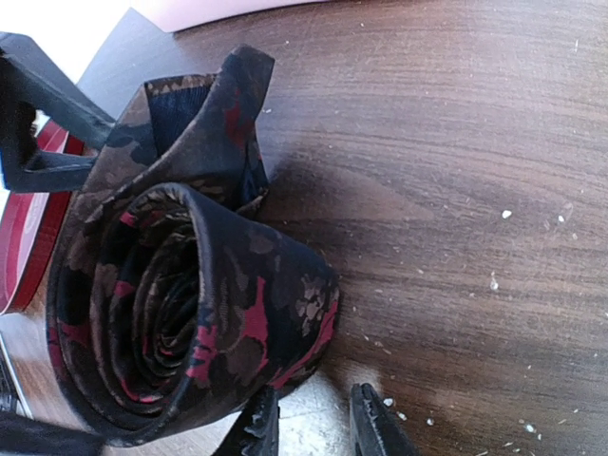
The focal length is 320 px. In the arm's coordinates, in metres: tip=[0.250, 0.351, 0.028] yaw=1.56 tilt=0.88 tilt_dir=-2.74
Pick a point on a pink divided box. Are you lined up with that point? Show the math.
Pink divided box: pixel (169, 14)
Where the gripper would land if lowered straight down: (336, 391)
Gap right in the picture ≈ -0.135 m
Gap up in the picture ≈ 0.297 m
Picture right, in the arm's axes = (cos(yaw), sin(yaw)) = (cos(1.56), sin(1.56)) = (0.011, 1.000)
Picture up, in the arm's axes = (-sin(yaw), cos(yaw)) = (-1.000, 0.011)
Move = gap right * picture right + gap up * picture up = -0.135 * (0.011, 1.000) + 0.297 * (-1.000, 0.011) = (-0.298, -0.132) m
New position = tip + move = (0.250, 0.351) + (-0.298, -0.132) = (-0.048, 0.219) m
Distance to move = sqrt((-0.298)^2 + (-0.132)^2) = 0.326 m
Lined up (within 0.02 m)? 0.326 >= 0.02, so no
